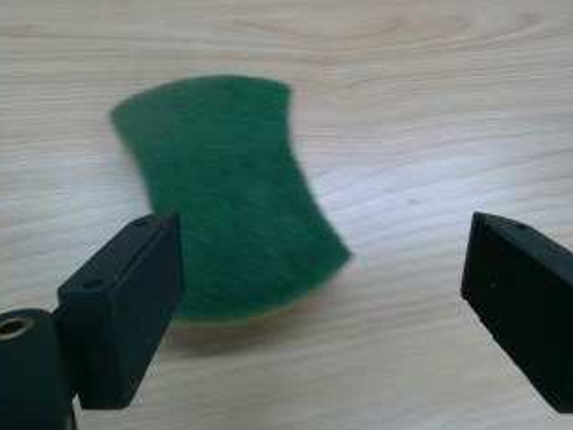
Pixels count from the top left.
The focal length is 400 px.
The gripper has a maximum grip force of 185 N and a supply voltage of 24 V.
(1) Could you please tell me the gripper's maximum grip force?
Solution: 185 N
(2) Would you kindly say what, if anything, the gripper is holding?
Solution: The gripper isn't holding anything.
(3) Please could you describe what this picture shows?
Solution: A green scouring sponge with curved edges lies on a light wood-grain surface, with two dark gripper fingers at the sides of the view.
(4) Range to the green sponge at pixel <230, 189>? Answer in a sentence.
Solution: Seen from the camera, the green sponge at pixel <230, 189> lies at a depth of 14.9 centimeters.
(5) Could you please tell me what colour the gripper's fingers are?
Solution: The gripper's fingers are black.
